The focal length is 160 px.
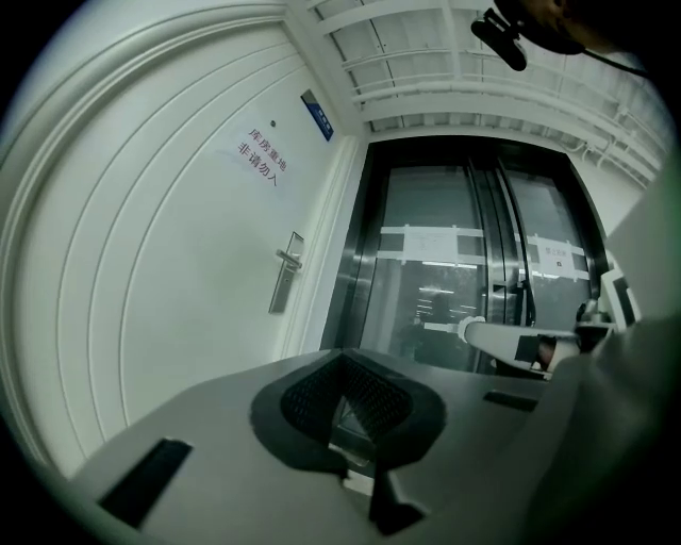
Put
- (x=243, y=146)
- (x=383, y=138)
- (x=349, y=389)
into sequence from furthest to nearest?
(x=383, y=138) → (x=243, y=146) → (x=349, y=389)

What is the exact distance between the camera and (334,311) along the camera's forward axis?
0.871 m

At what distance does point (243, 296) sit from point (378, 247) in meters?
0.821

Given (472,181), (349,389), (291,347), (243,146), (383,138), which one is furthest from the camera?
(383,138)

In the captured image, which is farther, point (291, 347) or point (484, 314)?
point (484, 314)

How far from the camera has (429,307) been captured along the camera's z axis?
802mm

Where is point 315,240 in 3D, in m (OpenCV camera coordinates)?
(-0.111, -0.139, 0.718)

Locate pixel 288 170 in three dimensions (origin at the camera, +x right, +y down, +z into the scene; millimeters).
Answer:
(-204, -399, 566)

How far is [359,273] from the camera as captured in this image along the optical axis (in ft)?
3.323

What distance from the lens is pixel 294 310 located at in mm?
635

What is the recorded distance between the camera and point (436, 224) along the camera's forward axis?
924 mm

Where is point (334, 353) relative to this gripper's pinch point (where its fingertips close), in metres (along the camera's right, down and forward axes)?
(-0.012, 0.004, -0.008)

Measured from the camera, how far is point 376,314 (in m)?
0.906

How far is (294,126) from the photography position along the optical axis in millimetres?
539

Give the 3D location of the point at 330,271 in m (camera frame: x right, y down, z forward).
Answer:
(-0.051, 0.008, 0.858)

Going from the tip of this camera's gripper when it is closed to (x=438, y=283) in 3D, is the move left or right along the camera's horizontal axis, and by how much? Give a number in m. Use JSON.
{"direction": "right", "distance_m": 0.548}

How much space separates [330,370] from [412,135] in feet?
5.825

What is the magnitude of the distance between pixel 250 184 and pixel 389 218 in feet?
2.930

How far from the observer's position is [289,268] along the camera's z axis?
2.057ft

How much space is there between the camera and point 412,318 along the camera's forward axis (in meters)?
0.819

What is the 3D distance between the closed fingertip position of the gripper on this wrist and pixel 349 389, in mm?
31

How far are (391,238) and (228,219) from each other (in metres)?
0.903

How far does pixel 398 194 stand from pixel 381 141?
2.133 feet

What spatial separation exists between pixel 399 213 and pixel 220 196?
1.033m

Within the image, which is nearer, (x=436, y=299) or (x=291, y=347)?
(x=291, y=347)

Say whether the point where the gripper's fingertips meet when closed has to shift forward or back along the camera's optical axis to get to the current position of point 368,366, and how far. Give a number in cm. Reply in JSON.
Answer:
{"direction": "back", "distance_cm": 2.8}

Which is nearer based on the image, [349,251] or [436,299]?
[436,299]
